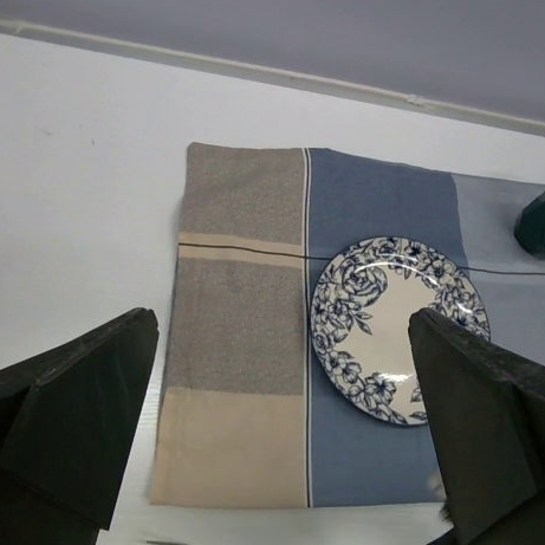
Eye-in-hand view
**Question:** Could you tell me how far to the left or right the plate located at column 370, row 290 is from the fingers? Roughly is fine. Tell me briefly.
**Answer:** 86 mm right to line up with the plate.

